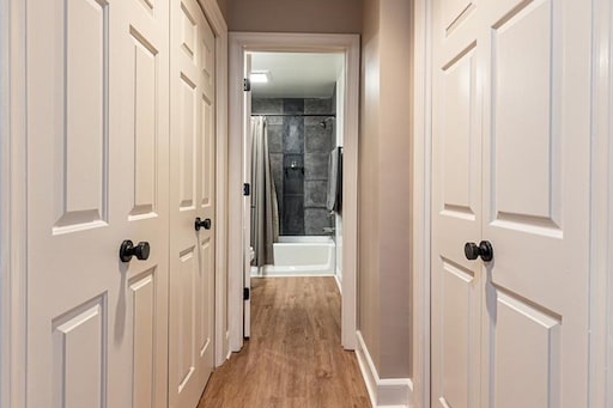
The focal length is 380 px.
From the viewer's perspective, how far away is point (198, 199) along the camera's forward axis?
6.04ft

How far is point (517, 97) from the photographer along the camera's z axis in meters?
0.95

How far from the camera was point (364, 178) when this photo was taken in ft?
7.23

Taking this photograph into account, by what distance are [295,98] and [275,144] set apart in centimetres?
74

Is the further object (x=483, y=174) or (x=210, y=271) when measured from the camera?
(x=210, y=271)

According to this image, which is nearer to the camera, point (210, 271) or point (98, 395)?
point (98, 395)

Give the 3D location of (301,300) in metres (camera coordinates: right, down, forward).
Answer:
(-0.05, 0.91, 3.61)

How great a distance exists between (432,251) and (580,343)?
0.85m

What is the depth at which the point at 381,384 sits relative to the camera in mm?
1807

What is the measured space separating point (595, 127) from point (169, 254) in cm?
134

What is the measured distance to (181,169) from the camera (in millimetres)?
1562

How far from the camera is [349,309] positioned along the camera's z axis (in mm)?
2472

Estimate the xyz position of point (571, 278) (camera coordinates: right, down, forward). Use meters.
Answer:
(0.53, 0.15, 0.76)

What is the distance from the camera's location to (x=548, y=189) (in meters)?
0.83

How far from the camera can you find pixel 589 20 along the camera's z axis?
685 millimetres

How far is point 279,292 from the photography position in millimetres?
3930

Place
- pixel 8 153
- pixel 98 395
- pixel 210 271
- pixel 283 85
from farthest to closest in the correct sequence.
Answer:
pixel 283 85, pixel 210 271, pixel 98 395, pixel 8 153

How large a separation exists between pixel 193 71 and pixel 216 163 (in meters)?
0.60

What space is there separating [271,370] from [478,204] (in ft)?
5.21

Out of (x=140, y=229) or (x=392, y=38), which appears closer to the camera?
(x=140, y=229)

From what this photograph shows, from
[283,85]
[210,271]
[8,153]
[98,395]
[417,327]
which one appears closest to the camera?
[8,153]

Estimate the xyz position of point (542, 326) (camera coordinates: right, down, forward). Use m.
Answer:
(0.54, 0.28, 0.86)

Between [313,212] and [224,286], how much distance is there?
3453 millimetres
